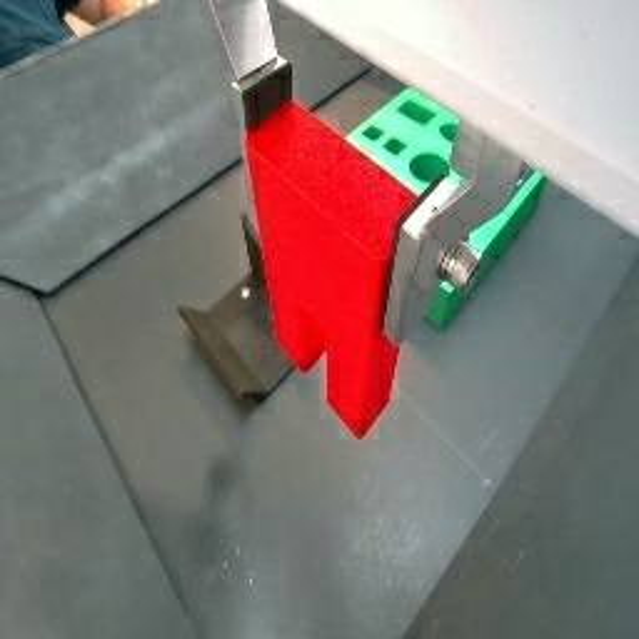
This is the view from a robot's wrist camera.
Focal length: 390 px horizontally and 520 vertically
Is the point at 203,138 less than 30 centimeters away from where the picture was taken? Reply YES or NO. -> NO.
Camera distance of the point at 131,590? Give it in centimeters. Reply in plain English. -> Roughly 30.3 centimeters.
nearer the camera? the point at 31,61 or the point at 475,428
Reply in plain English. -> The point at 475,428 sits closer.
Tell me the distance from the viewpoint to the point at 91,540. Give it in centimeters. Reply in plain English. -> About 31.4 centimeters from the camera.
